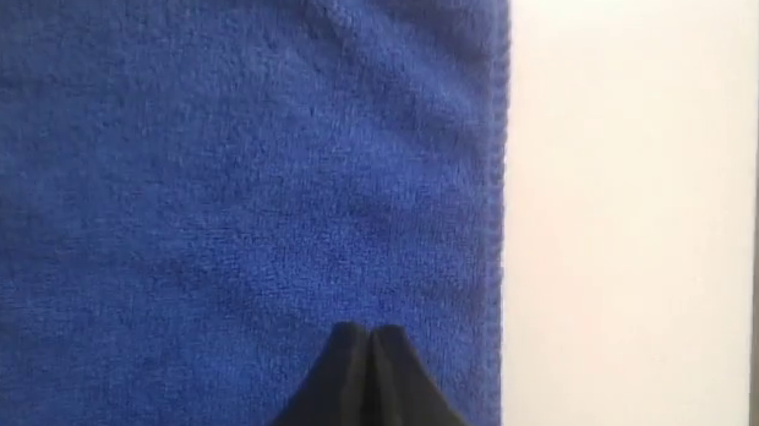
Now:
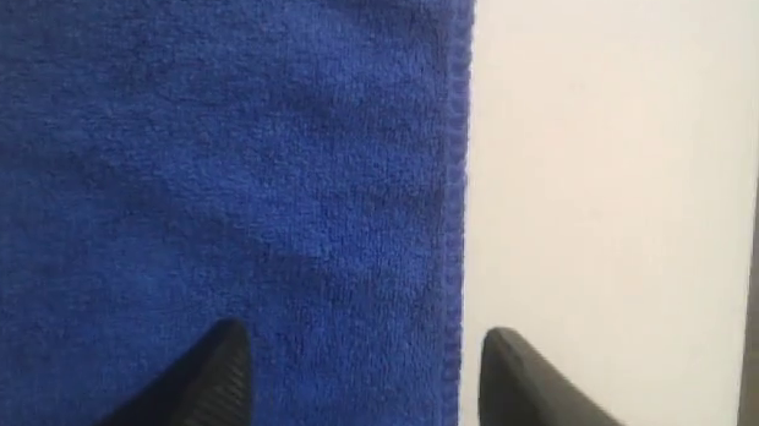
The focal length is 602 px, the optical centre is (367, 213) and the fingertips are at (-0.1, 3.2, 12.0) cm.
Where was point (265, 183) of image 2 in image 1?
[331, 280]
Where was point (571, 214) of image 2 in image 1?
[593, 303]
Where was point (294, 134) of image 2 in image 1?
[356, 237]
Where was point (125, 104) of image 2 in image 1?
[217, 216]
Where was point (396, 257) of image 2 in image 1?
[443, 344]
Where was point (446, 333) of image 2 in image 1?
[488, 413]
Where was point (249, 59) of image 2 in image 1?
[320, 175]
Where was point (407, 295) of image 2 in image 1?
[454, 378]
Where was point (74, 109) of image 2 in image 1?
[175, 222]
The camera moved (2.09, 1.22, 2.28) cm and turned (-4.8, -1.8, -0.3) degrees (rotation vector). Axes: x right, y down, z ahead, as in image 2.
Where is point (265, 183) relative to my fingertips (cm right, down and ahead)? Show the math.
Same point in image 1: (331, 280)
Lens distortion: small
Corrected for the turn = (331, 280) rotated by (4.8, 1.8, 0.3) degrees = (350, 229)
Disparity in x = 350 - 265 = 85 px
Pixels from centre = 350 - 367 = -17 px
Depth = (focal length · move right - pixels from centre · move ahead) / disparity = (602 · 2.09 - (-17) · 2.28) / 85 = (1258.18 - (-38.76)) / 85 = 1296.94 / 85 = 15.3 cm
Right of the camera = (x - centre x) · depth / focal length = (265 - 367) · 15.3 / 602 = -2.6 cm
Down from the camera = (y - centre y) · depth / focal length = (183 - 213) · 15.3 / 602 = -0.8 cm
Offset = (right, down, depth) - fingertips = (-2.6, -0.8, 15.3) - (-0.1, 3.2, 12.0) = (-2.5, -4.0, 3.3) cm
Between the fingers? no
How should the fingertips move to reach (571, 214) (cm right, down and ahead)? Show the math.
Same point in image 1: (593, 303)
Lens distortion: small
Corrected for the turn = (593, 303) rotated by (4.8, 1.8, 0.3) degrees = (612, 254)
Disparity in x = 612 - 571 = 41 px
Pixels from centre = 612 - 367 = 245 px
Depth = (focal length · move right - pixels from centre · move ahead) / disparity = (602 · 2.09 - 245 · 2.28) / 41 = (1258.18 - 558.6) / 41 = 699.58 / 41 = 17.1 cm
Right of the camera = (x - centre x) · depth / focal length = (571 - 367) · 17.1 / 602 = 5.8 cm
Down from the camera = (y - centre y) · depth / focal length = (214 - 213) · 17.1 / 602 = 0.0 cm
Offset = (right, down, depth) - fingertips = (5.8, 0.0, 17.1) - (-0.1, 3.2, 12.0) = (5.9, -3.2, 5.1) cm
Between the fingers? no
